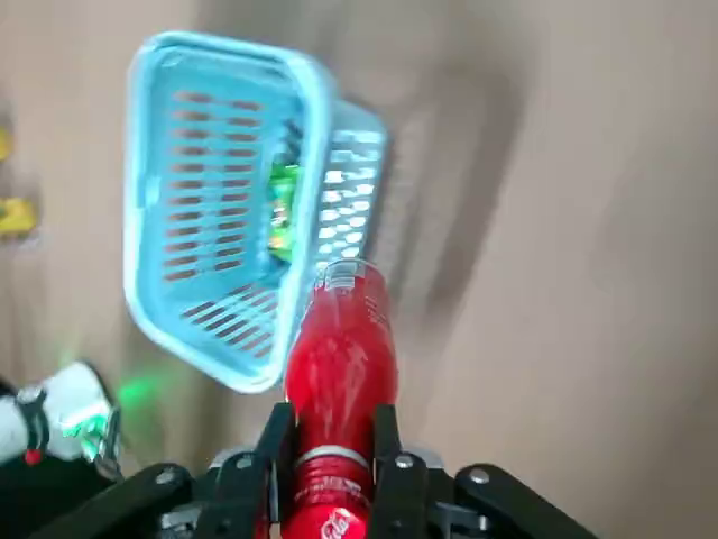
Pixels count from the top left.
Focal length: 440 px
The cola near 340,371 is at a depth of 0.167m.
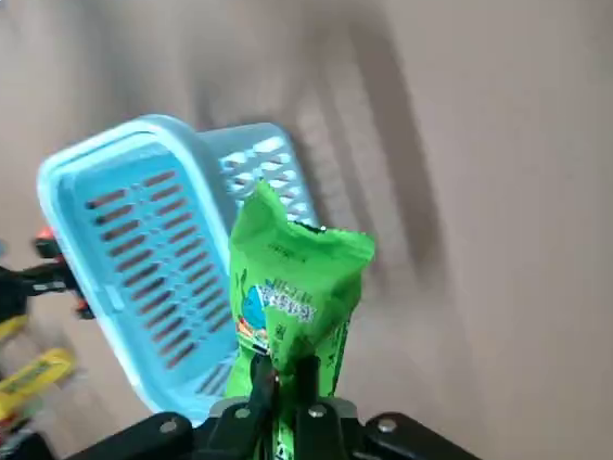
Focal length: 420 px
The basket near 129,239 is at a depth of 0.487m.
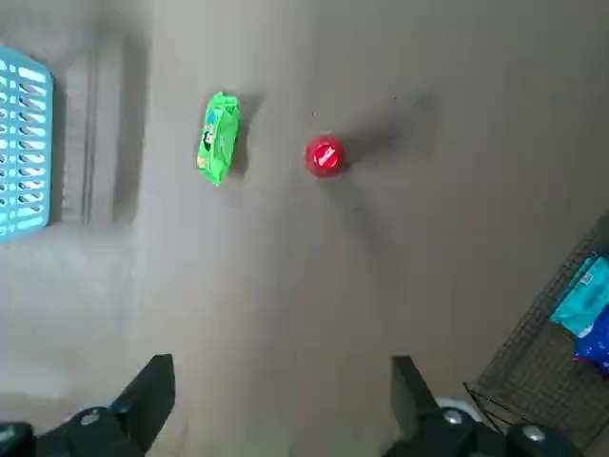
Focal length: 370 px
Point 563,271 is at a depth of 0.570m.
